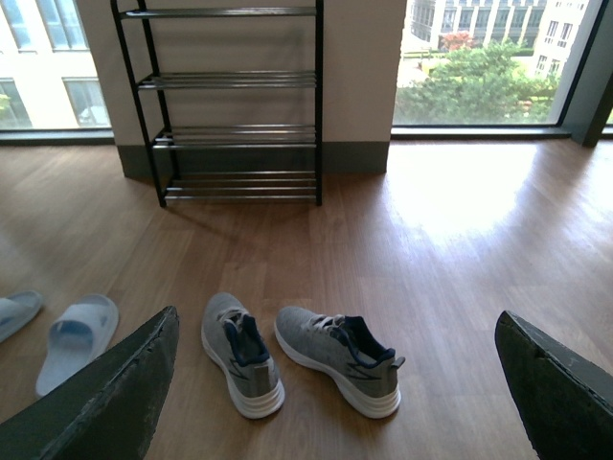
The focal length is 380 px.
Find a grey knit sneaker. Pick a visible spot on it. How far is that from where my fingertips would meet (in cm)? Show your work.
Where the fingertips would meet: at (336, 320), depth ≈ 10.0 cm
Grey knit sneaker: at (233, 342), depth ≈ 59.9 cm
Ahead = object depth − fingertip depth = 59.9 − 10.0 = 49.9 cm
Right of the fingertips ≈ -12.4 cm
Down from the fingertips ≈ 14.7 cm
Distance = √(ahead² + right² + down²) = √(49.9² + (-12.4)² + 14.7²) = 53.5 cm
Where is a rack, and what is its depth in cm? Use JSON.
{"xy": [285, 184], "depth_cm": 134.2}
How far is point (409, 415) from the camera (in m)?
0.614
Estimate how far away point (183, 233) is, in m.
1.068
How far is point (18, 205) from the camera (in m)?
1.230
